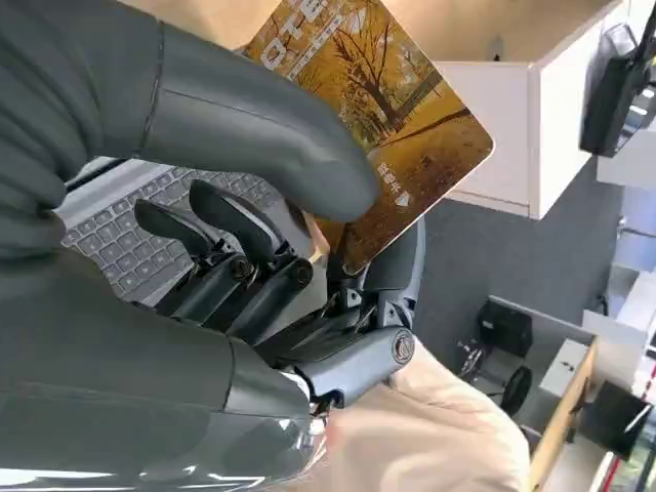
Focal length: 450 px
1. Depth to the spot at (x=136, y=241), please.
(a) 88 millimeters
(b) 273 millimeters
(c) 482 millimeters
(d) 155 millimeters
(c) 482 millimeters
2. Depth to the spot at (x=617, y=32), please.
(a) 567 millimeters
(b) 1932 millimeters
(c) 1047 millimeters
(a) 567 millimeters
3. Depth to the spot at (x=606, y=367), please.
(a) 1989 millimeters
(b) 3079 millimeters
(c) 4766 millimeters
(b) 3079 millimeters
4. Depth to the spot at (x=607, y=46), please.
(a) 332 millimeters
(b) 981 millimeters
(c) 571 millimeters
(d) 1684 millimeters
(c) 571 millimeters
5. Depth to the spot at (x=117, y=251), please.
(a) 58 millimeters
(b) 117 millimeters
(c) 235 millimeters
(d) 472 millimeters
(d) 472 millimeters
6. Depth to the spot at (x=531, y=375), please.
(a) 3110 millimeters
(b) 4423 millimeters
(a) 3110 millimeters
